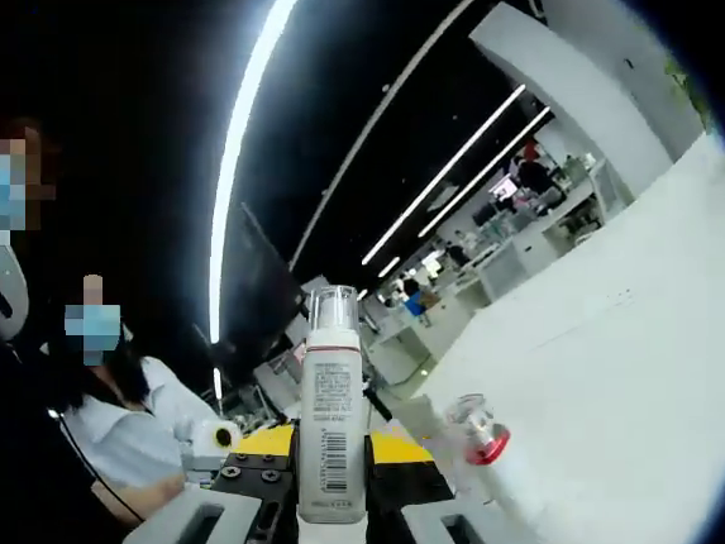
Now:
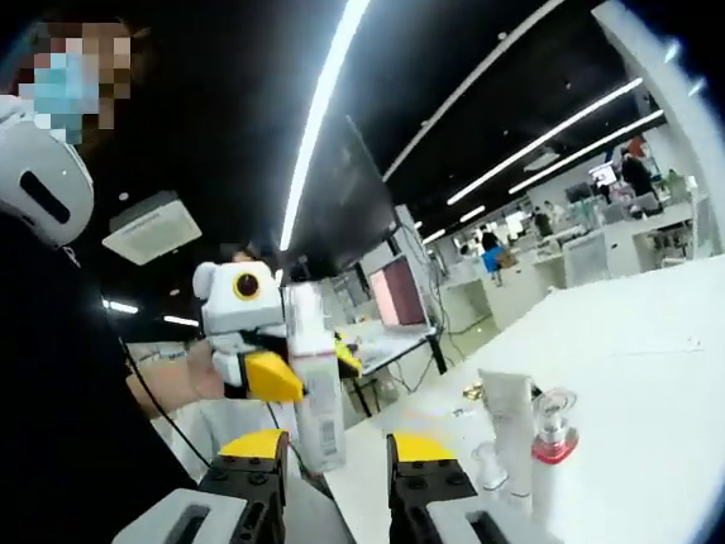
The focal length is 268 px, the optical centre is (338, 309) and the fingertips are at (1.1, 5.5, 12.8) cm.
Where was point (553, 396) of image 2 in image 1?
[464, 403]
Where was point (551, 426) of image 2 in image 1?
[469, 430]
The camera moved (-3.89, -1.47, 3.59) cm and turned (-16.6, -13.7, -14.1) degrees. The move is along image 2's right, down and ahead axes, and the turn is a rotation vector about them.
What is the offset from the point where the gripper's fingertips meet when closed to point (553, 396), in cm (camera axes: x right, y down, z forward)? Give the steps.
In image 1: (464, 403)
Lens distortion: too large to triangulate
Estimated depth: about 15.8 cm
Right of the camera: about 17.7 cm
Down from the camera: about 7.2 cm
From the fingertips = (right, down, depth) - fingertips = (17.7, 7.2, 15.8) - (1.1, 5.5, 12.8) = (16.6, 1.7, 3.0) cm
Would the fingertips close on that exact spot? no
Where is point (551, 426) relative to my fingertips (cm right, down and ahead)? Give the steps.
In image 1: (469, 430)
Lens distortion: too large to triangulate
Estimated depth: about 14.5 cm
Right of the camera: about 16.8 cm
Down from the camera: about 9.3 cm
From the fingertips = (right, down, depth) - fingertips = (16.8, 9.3, 14.5) - (1.1, 5.5, 12.8) = (15.7, 3.8, 1.7) cm
Would the fingertips close on that exact spot? no
